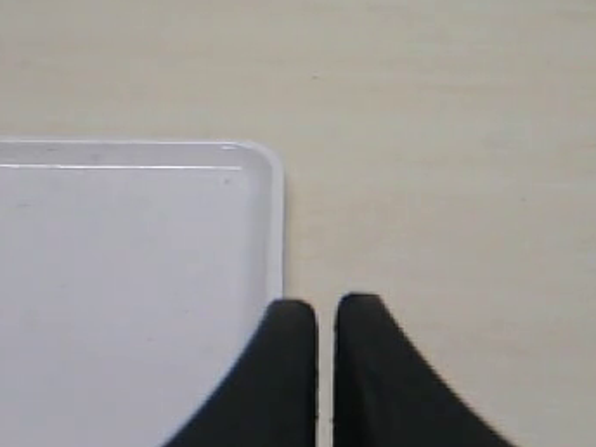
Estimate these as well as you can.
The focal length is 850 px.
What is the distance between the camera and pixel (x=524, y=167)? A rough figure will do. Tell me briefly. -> The camera is separated from pixel (x=524, y=167) by 485 mm.
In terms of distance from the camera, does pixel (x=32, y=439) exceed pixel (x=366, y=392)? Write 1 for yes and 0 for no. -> 1
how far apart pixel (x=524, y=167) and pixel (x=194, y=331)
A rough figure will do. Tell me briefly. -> The Euclidean distance from pixel (x=524, y=167) to pixel (x=194, y=331) measures 216 mm.
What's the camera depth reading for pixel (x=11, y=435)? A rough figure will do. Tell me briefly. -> The depth at pixel (x=11, y=435) is 341 mm.
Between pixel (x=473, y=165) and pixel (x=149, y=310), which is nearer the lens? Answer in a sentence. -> Of pixel (x=149, y=310) and pixel (x=473, y=165), nearest the camera position is pixel (x=149, y=310).
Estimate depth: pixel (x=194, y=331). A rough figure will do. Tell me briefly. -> Pixel (x=194, y=331) lies at roughly 384 mm from the camera.
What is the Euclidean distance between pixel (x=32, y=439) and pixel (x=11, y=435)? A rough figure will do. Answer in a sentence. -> A string stretched from pixel (x=32, y=439) to pixel (x=11, y=435) would measure 9 mm.
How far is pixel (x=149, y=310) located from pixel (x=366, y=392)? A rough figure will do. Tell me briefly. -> distance from pixel (x=149, y=310) to pixel (x=366, y=392) is roughly 314 mm
